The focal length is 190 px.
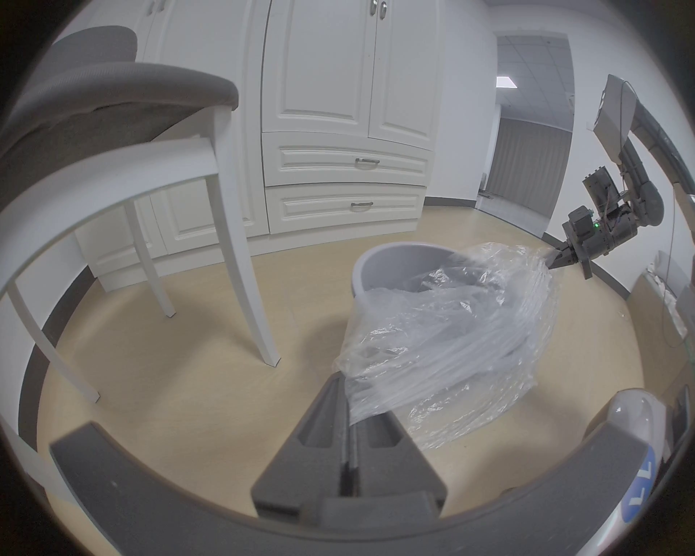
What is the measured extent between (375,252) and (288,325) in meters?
0.299

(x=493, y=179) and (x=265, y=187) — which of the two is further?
(x=493, y=179)

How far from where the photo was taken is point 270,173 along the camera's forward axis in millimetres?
559

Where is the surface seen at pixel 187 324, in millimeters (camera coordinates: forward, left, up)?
(402, 428, -122)

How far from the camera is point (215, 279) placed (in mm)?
569

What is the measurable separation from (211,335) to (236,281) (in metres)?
0.277

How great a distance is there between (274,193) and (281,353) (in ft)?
1.742

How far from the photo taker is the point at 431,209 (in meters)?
1.605

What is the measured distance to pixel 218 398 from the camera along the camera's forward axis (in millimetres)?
271

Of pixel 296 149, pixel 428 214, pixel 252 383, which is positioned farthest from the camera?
pixel 428 214

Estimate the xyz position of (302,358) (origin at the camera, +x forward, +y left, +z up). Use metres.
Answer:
(0.370, 0.093, -0.166)

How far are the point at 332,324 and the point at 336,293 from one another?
12.1cm

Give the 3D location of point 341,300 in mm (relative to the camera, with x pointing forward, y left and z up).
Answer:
(527, 16, -61)

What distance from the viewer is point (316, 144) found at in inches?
22.27

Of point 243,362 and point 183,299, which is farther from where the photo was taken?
point 183,299

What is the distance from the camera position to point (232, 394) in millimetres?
283

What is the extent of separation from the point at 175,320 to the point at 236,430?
36.7 centimetres

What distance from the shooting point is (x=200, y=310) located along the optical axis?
448 millimetres

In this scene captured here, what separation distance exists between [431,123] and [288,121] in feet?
2.180

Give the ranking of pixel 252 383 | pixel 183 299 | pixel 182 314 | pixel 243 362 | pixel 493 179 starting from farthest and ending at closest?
pixel 493 179 > pixel 183 299 > pixel 182 314 > pixel 243 362 > pixel 252 383

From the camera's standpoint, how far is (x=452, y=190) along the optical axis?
1752 mm

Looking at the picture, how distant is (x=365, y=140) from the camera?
0.625 metres

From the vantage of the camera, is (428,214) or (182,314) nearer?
(182,314)
